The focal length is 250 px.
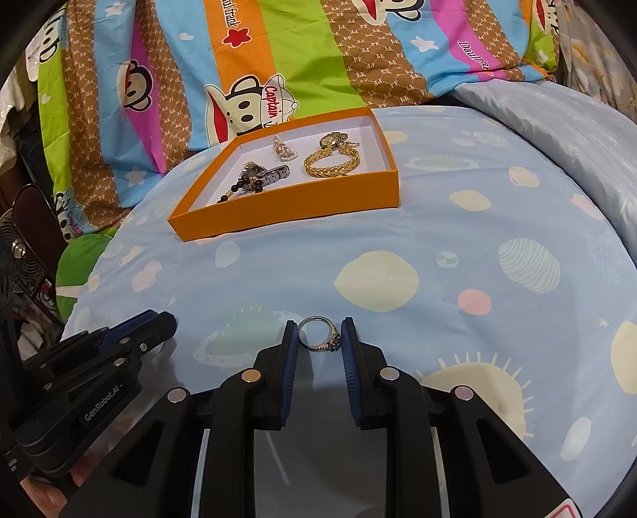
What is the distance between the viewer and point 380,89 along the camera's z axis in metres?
0.390

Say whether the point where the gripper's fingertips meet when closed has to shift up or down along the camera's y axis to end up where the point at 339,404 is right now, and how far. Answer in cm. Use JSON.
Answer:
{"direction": "down", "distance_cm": 2.7}

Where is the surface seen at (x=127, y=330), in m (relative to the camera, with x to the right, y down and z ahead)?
(-0.125, 0.040, 0.121)

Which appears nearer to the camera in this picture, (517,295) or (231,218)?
(517,295)

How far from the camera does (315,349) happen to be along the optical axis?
0.123 m

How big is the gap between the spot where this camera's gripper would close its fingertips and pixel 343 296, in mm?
26

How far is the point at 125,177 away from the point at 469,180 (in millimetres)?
749

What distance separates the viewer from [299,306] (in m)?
0.143

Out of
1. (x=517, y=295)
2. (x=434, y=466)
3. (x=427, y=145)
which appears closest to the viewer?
(x=434, y=466)

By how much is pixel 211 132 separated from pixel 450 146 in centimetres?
49.7

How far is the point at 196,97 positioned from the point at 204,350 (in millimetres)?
590

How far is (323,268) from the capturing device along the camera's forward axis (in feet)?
0.514

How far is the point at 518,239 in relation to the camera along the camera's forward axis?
0.129 m

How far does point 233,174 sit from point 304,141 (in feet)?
0.351

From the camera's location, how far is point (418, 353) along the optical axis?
10.7 cm

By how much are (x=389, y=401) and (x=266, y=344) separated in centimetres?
8.2

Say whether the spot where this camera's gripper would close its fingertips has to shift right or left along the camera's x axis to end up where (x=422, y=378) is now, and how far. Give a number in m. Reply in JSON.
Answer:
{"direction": "right", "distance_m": 0.046}

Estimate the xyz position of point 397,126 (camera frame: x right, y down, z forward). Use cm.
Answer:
(10.6, -19.6, 28.9)

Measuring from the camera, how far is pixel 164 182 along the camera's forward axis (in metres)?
0.394

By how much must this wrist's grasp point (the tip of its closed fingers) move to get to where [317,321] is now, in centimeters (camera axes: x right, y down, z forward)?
(-0.3, -0.7, 0.4)

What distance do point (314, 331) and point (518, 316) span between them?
0.114 m

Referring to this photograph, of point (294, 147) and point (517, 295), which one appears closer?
point (517, 295)

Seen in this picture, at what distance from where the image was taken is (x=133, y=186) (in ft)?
1.677

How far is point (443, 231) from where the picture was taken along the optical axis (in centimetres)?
15.1

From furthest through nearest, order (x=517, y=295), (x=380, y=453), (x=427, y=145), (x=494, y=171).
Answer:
1. (x=427, y=145)
2. (x=494, y=171)
3. (x=517, y=295)
4. (x=380, y=453)

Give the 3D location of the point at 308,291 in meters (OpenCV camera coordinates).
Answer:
(-0.007, 0.014, 0.148)
